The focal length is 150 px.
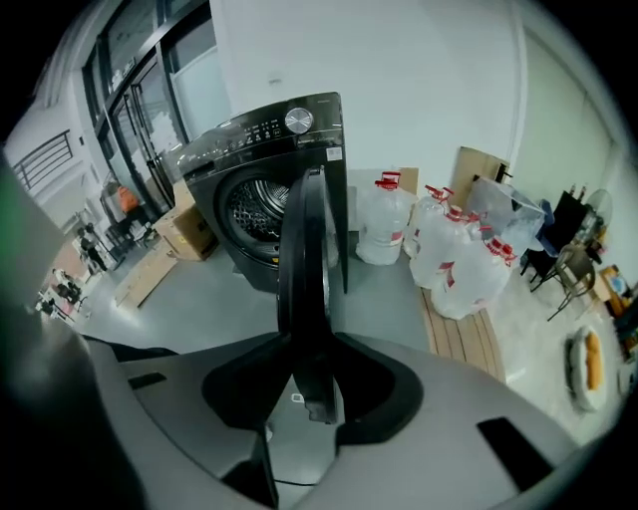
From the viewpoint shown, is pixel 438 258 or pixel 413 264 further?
pixel 413 264

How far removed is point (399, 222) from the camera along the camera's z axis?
2.367 feet

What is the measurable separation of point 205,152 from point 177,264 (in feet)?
4.872

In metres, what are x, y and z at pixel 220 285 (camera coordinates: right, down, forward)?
(-0.696, 0.198, 1.008)

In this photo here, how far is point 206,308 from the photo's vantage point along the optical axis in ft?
2.917

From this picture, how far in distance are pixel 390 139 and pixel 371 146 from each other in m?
0.145

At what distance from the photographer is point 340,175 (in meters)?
0.375

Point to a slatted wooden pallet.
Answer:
[455, 325]

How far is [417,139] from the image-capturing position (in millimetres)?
770

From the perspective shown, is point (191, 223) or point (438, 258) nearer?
point (438, 258)

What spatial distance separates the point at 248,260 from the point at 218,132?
540mm

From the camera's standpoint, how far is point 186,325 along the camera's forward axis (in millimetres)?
809

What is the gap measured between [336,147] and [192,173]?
1.613 ft

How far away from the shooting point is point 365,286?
2.740 feet

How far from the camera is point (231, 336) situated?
0.748 metres

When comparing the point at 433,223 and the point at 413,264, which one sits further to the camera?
the point at 413,264

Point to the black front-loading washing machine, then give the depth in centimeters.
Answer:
(249, 168), 37.9 centimeters

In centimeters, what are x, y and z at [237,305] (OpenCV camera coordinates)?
(-48.9, 29.7, 87.8)

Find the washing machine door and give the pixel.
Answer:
(304, 239)

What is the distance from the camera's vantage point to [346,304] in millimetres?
783
